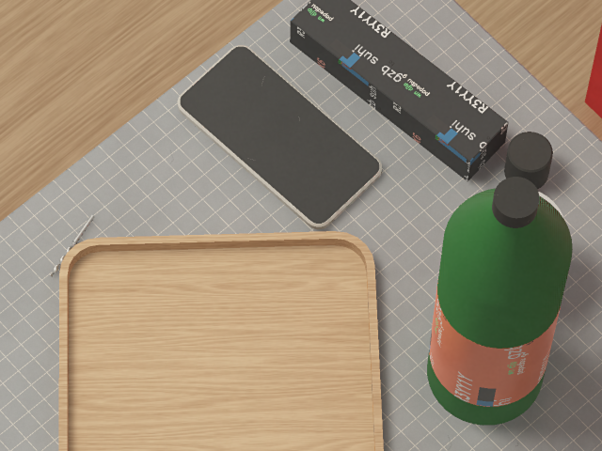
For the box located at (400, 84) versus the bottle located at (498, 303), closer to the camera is the bottle.
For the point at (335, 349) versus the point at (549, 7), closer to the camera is the point at (335, 349).
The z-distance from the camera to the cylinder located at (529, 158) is 7 feet.
